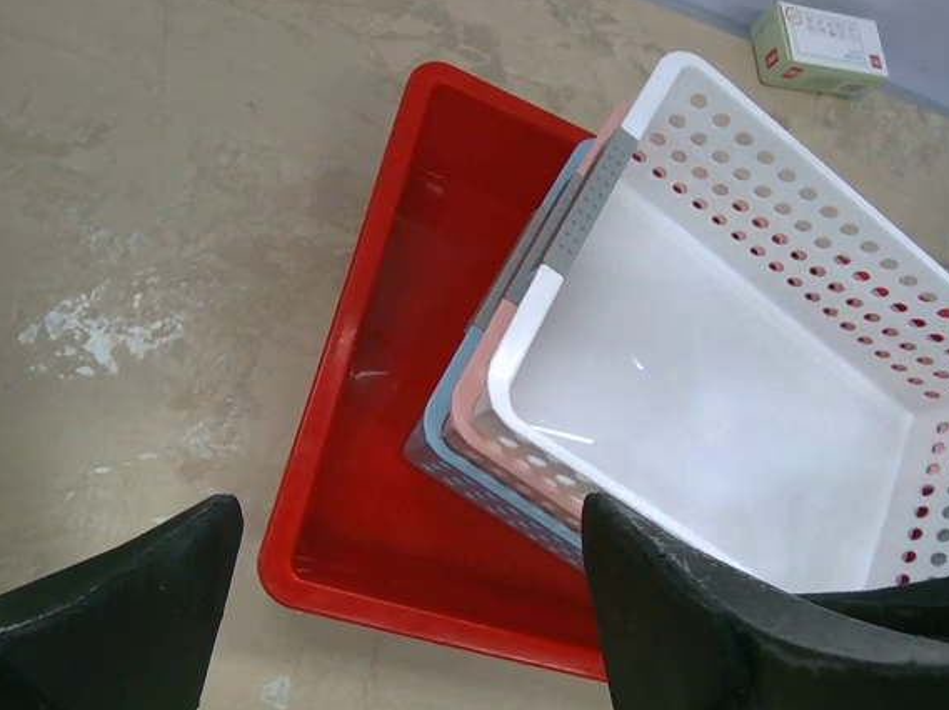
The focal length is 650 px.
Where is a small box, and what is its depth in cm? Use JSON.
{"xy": [816, 42], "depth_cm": 52.8}
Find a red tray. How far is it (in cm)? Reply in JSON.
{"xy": [379, 442], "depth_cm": 38.0}
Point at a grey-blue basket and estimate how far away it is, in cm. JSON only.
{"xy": [432, 445], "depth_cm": 28.8}
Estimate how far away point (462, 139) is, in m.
0.393
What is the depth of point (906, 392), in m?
0.402
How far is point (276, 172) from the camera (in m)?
0.390
